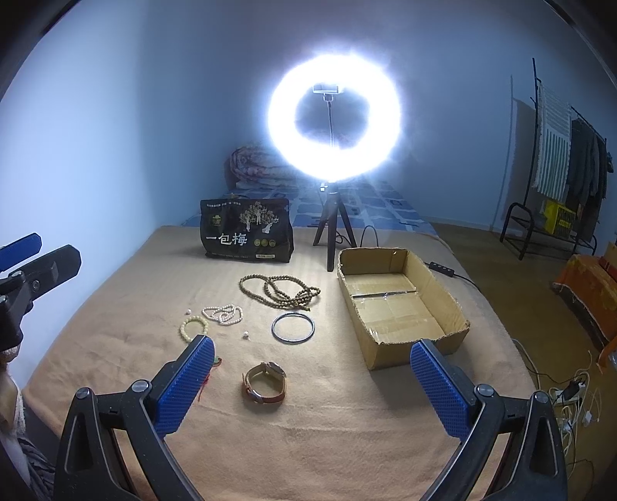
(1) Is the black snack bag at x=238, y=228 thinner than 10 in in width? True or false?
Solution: True
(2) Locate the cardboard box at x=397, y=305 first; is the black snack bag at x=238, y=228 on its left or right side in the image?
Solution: Left
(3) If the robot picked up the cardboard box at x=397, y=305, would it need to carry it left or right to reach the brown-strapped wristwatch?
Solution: Left
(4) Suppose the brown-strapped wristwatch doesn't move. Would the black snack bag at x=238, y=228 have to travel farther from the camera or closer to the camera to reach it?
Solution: Closer
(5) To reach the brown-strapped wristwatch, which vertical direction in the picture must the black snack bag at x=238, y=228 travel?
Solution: Down
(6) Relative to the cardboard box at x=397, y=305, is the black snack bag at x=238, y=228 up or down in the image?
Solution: Up
